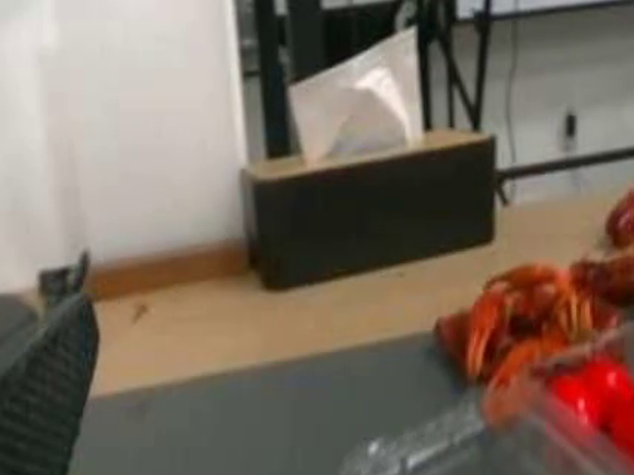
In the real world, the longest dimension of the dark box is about 9 inches.
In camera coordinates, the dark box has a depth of 25 inches.
